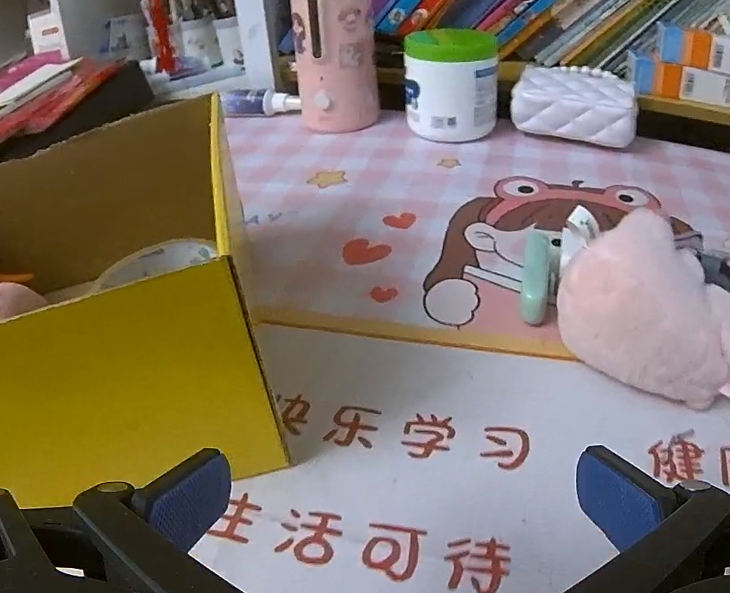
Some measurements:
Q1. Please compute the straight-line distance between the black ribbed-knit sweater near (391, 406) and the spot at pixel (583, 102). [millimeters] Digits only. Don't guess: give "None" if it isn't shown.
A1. None

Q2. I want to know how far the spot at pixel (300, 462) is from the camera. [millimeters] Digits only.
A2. 255

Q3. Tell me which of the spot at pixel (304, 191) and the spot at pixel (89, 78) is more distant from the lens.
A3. spot at pixel (89, 78)

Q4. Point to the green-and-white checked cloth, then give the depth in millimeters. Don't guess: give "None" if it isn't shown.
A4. None

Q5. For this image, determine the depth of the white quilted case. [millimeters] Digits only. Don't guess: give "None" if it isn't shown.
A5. 482

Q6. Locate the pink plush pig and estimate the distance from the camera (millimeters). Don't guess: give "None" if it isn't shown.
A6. (654, 310), 233 mm

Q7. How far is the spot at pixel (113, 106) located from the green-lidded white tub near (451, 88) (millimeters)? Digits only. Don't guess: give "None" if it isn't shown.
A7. 474

